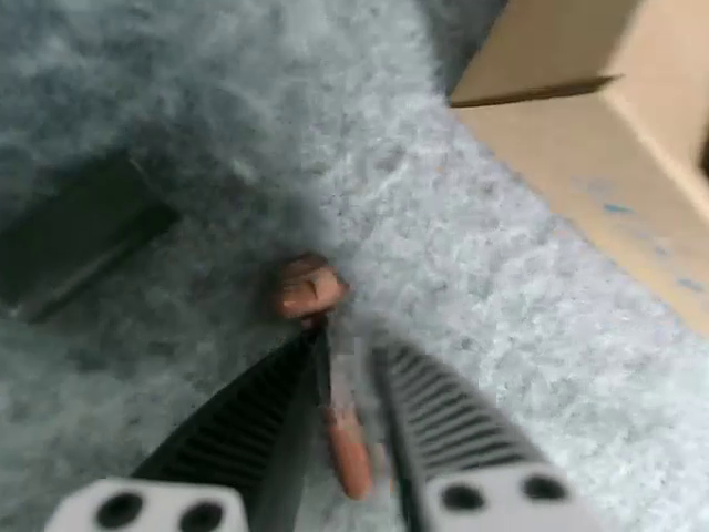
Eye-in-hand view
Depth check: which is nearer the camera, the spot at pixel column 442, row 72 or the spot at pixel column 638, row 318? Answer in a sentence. The spot at pixel column 442, row 72 is closer.
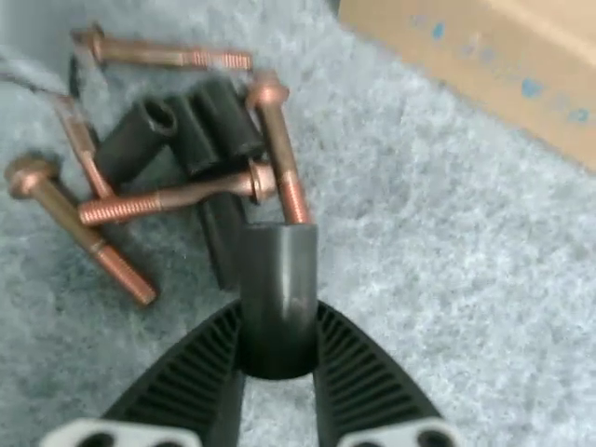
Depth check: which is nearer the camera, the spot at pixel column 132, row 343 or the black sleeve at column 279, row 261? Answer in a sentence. The black sleeve at column 279, row 261 is closer.
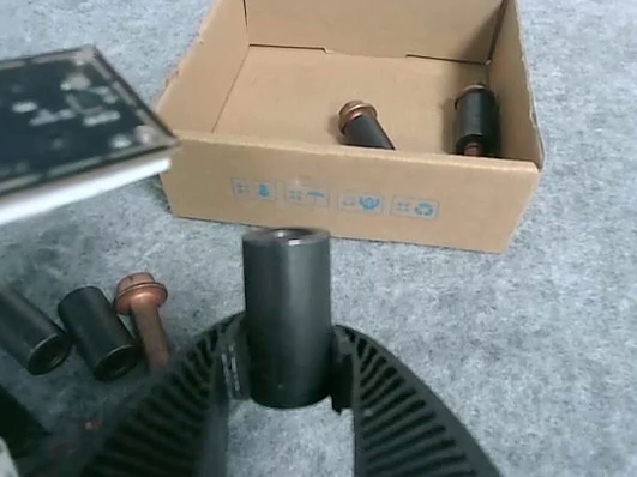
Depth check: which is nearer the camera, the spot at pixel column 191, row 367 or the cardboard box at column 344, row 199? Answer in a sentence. The spot at pixel column 191, row 367 is closer.
